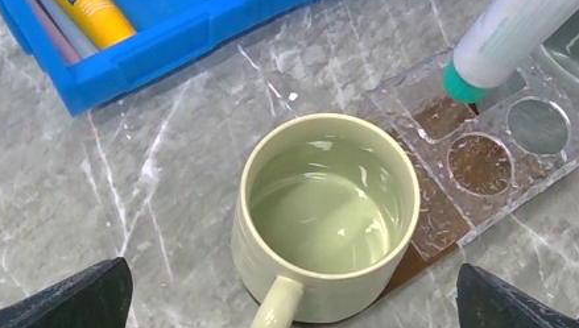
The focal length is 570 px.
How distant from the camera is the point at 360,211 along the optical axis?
357 millimetres

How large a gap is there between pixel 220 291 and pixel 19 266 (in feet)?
0.433

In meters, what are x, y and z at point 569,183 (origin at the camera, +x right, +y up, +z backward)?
(0.214, -0.015, -0.424)

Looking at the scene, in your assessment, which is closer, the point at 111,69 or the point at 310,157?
the point at 310,157

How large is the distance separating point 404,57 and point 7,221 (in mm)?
319

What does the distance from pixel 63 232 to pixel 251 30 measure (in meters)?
0.211

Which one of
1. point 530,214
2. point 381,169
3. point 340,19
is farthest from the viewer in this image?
point 340,19

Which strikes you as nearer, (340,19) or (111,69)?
(111,69)

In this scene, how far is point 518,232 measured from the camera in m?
0.405

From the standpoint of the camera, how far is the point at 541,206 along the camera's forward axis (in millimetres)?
415

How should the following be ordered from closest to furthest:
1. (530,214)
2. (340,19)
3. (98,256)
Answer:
(98,256) < (530,214) < (340,19)

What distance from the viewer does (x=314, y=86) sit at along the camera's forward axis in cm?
44.9

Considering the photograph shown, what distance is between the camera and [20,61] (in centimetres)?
44.2

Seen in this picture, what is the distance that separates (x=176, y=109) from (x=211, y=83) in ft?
0.114

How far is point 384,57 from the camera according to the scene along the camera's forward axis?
1.526ft

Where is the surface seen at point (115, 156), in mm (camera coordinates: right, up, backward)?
(-123, 5, -412)

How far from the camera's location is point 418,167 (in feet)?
1.007

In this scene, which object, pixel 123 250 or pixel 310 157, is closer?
pixel 310 157

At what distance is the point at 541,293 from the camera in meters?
0.386

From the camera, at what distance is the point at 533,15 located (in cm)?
25.0

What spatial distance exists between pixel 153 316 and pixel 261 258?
4.96 inches

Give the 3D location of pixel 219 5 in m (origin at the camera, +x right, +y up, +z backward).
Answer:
(-0.048, 0.109, -0.407)

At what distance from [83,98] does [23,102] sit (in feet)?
0.226
